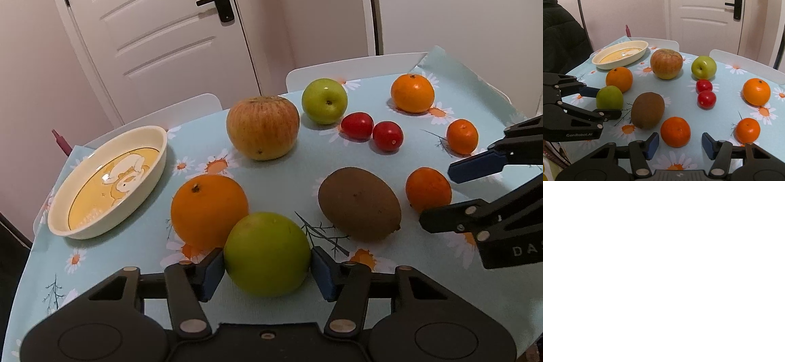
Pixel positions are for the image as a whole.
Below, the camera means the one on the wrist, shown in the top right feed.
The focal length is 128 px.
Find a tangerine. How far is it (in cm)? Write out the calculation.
Position in the image: (675, 132)
Edge pixels: (666, 119), (685, 145)
Size in pixels = √((685 - 666)² + (145 - 119)²) = 32 px
Physical size ≈ 4.0 cm
Distance = focal length · physical size / size in pixels = 128 · 4.0 / 32 = 16.0 cm
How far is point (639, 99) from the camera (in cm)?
18.5
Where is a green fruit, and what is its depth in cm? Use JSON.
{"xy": [609, 98], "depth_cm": 18.3}
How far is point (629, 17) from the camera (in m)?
0.841
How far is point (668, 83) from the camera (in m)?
0.271
